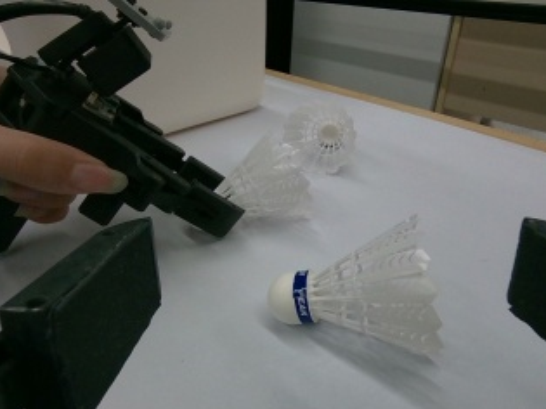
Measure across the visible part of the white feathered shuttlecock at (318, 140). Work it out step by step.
Real span ≈ 5.9 cm
Opposite edges: (318, 103), (318, 170)
Span in the image = 170 - 103 = 67 px
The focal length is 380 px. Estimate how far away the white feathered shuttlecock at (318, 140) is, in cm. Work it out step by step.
Distance = focal length * real span / span in the image = 380 * 5.9 / 67 = 33.5 cm
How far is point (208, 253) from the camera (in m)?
0.23
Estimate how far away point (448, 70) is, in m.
1.41
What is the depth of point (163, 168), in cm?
20.8
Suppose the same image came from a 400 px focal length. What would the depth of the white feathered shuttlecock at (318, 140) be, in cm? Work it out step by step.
Distance = focal length * real span / span in the image = 400 * 5.9 / 67 = 35.2 cm
